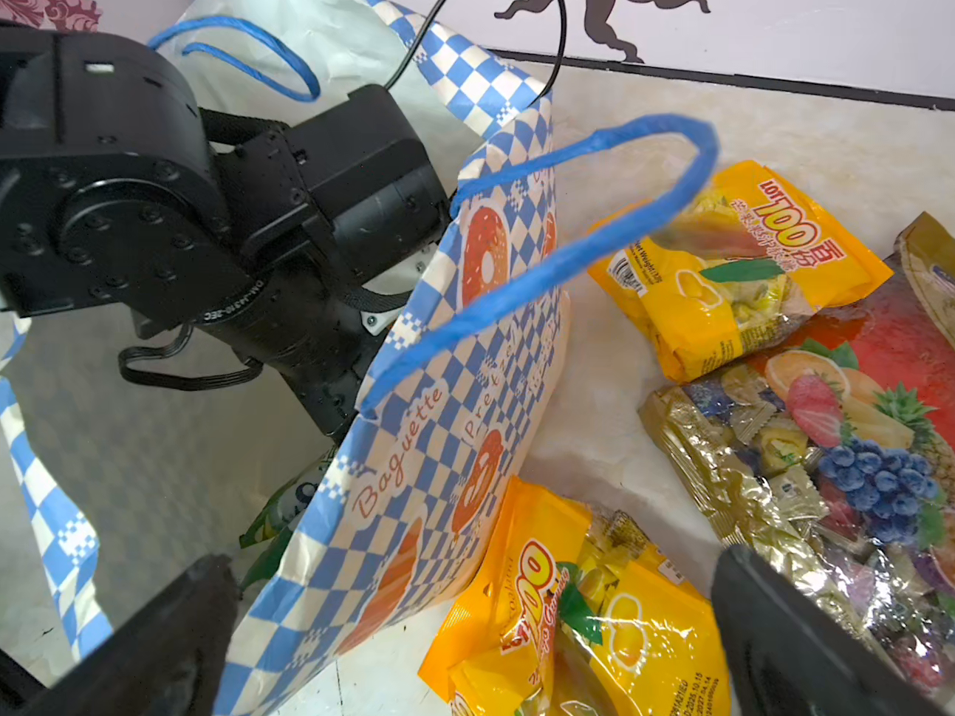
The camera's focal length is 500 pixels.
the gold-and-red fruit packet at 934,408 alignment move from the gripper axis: 28.7 cm right; 11.0 cm down.
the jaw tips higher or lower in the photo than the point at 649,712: Higher.
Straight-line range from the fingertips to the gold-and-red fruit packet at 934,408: 35.5 cm.
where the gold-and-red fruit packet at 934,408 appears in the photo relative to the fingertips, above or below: Above.
